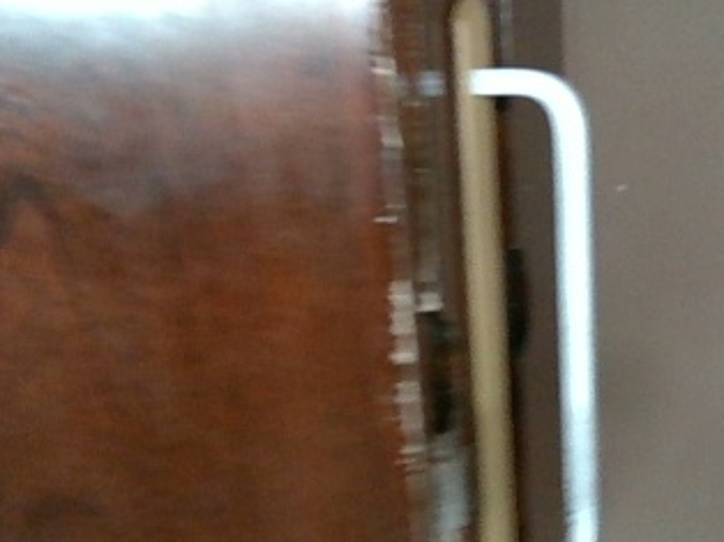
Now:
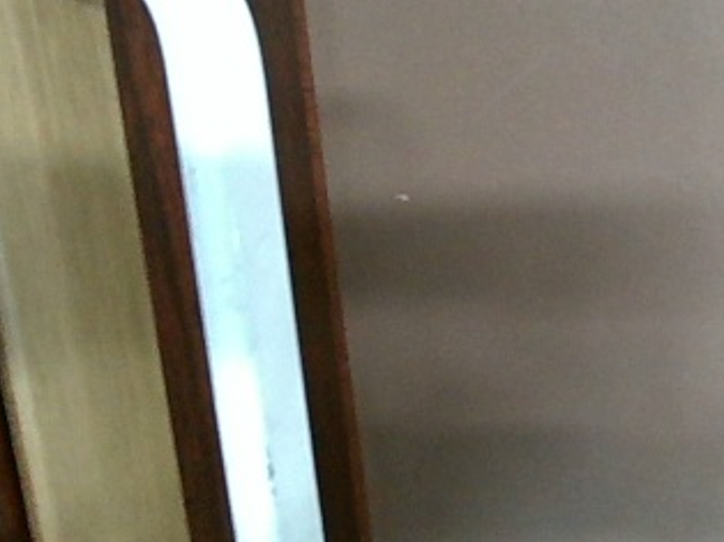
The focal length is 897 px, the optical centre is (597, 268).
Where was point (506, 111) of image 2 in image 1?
[701, 133]
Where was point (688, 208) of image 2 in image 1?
out of view
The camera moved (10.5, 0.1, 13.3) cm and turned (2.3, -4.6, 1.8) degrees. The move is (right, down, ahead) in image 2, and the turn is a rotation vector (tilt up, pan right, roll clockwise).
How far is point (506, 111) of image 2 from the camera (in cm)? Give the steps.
In image 1: (701, 133)
Lens distortion: small
Corrected for the turn = (701, 133) rotated by (-2.3, 4.6, -1.8) degrees = (770, 164)
Disparity in x = 770 − 506 = 264 px
Pixels from centre = 770 − 597 = 173 px
Depth = (focal length × move right − pixels from centre × move ahead) ÷ disparity = (897 × 10.5 − 173 × 13.3) ÷ 264 = (9418.5 − 2300.9) ÷ 264 = 7117.6 ÷ 264 = 27.0 cm
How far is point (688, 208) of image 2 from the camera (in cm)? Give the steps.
In image 1: out of view, so can't triangulate
Depth ≈ 26.4 cm
